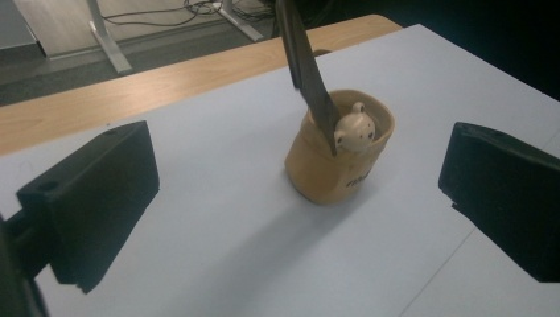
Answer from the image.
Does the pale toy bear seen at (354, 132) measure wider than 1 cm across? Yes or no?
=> yes
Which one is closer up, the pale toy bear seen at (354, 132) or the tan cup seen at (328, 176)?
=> the pale toy bear
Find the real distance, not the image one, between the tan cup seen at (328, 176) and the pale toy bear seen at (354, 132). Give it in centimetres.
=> approximately 5.5 cm
